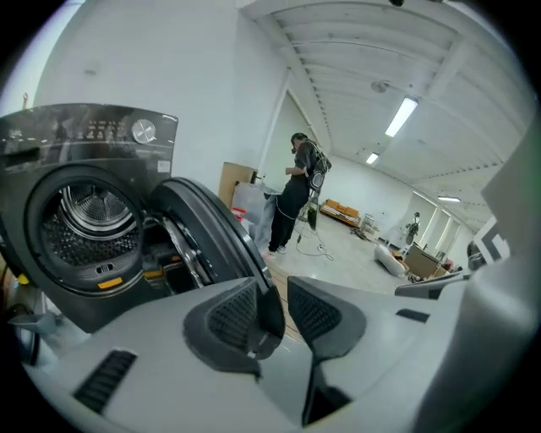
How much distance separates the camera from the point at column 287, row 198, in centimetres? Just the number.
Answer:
132.5
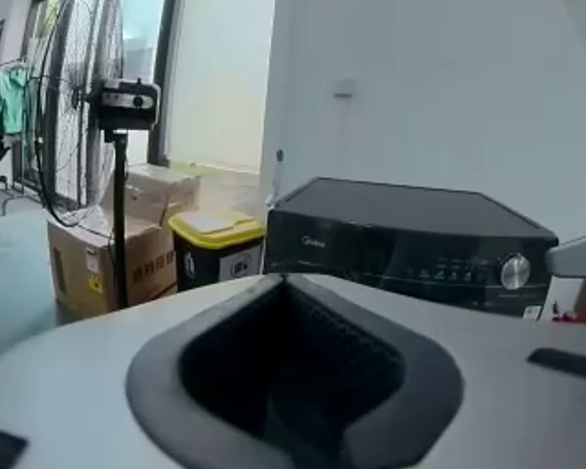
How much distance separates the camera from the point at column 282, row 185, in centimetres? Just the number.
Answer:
131.1
